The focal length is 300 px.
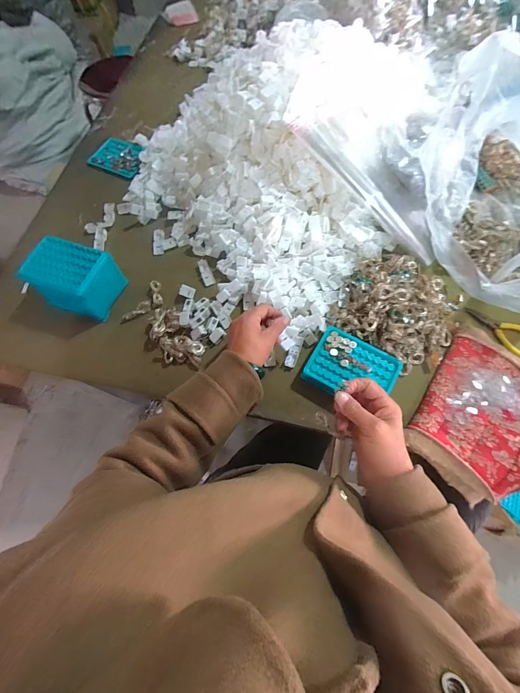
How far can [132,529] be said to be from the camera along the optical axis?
0.20 m

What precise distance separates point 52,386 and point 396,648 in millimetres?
1320

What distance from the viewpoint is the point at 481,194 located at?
24.26 inches

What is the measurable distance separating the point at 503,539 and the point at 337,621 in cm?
117.6

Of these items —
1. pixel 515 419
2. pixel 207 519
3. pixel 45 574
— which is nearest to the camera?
pixel 45 574

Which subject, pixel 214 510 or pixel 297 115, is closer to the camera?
pixel 214 510

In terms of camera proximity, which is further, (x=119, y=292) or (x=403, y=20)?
(x=403, y=20)

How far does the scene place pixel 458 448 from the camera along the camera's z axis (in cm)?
44.1

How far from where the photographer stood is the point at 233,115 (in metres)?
0.53

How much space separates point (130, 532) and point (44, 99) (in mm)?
1894

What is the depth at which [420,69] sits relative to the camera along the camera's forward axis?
694 mm

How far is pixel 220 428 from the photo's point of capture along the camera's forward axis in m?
0.39

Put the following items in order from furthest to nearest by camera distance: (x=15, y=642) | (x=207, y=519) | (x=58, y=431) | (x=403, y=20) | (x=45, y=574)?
1. (x=58, y=431)
2. (x=403, y=20)
3. (x=207, y=519)
4. (x=45, y=574)
5. (x=15, y=642)

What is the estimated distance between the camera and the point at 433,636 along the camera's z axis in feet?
0.50

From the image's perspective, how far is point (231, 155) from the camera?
0.55m

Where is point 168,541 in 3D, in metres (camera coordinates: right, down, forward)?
(-0.062, 0.132, 0.204)

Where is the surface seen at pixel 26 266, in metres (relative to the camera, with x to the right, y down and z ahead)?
(-0.377, -0.130, 0.485)

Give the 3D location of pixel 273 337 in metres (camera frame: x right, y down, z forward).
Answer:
(0.020, -0.013, 0.446)

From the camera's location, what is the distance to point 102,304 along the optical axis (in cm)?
53.2

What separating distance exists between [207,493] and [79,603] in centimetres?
10.6

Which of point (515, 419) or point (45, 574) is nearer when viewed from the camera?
point (45, 574)

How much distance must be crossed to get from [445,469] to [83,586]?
0.47 m

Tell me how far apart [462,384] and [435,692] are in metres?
0.43
